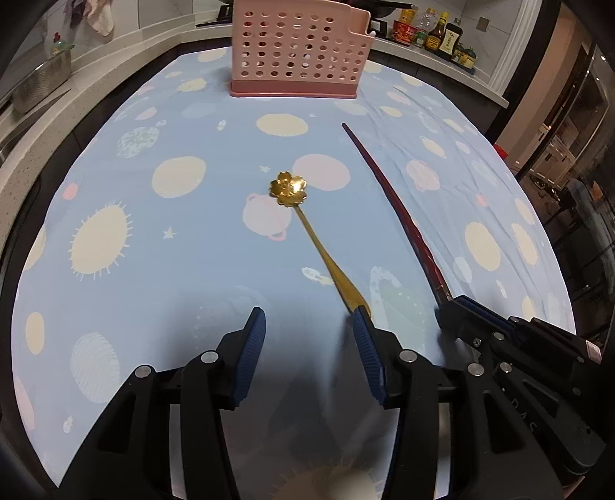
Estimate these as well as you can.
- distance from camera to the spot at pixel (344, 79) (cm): 26.5
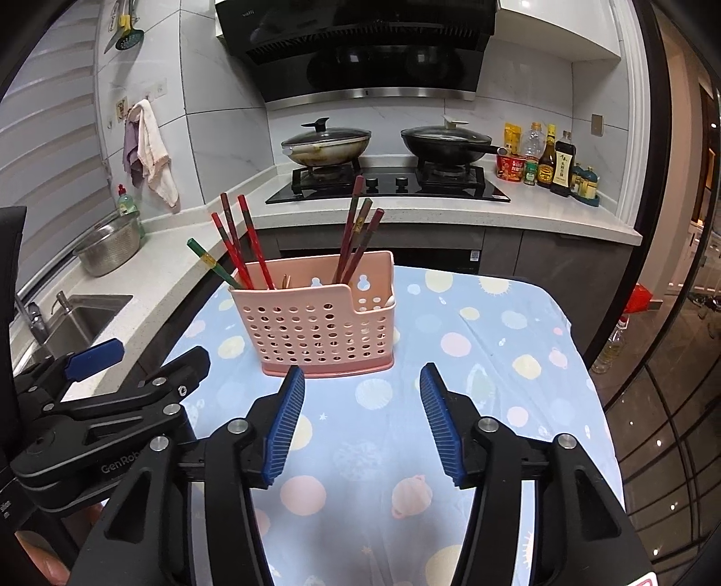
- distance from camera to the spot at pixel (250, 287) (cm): 32.3
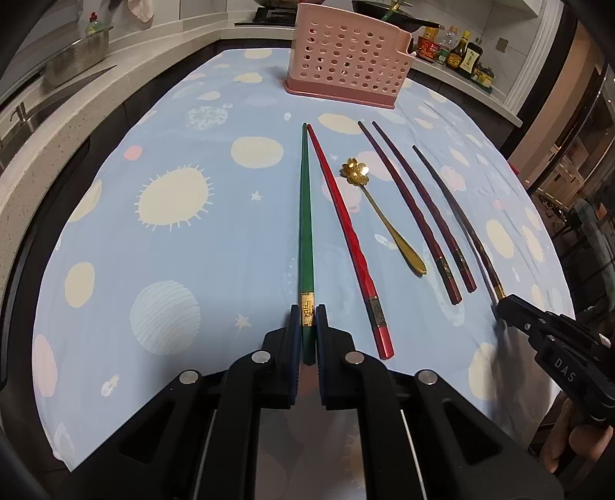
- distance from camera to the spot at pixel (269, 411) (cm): 10.2
